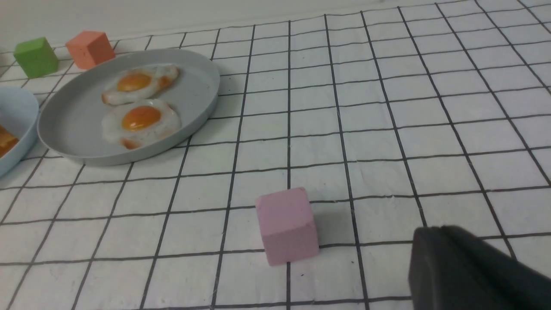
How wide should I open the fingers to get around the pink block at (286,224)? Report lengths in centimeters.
3.4 cm
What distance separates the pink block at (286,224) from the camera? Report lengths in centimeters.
24.3 cm
